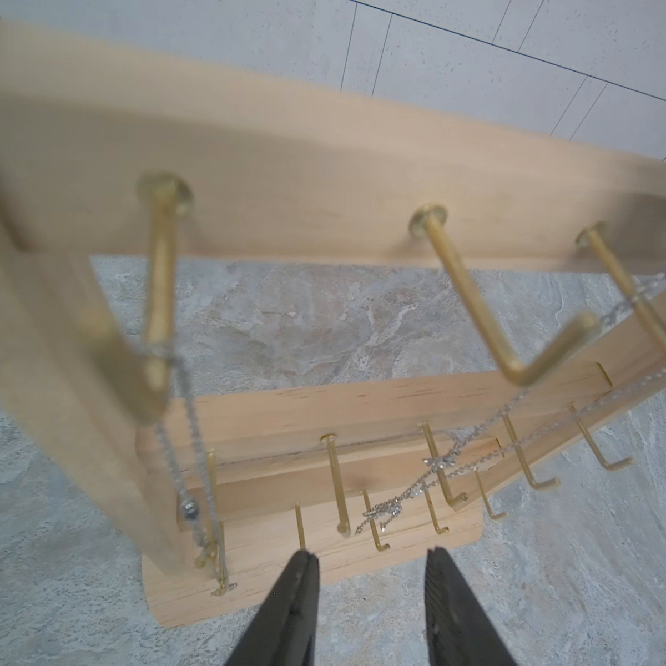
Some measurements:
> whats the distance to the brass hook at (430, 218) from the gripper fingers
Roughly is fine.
about 8 centimeters
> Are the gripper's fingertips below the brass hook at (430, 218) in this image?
yes
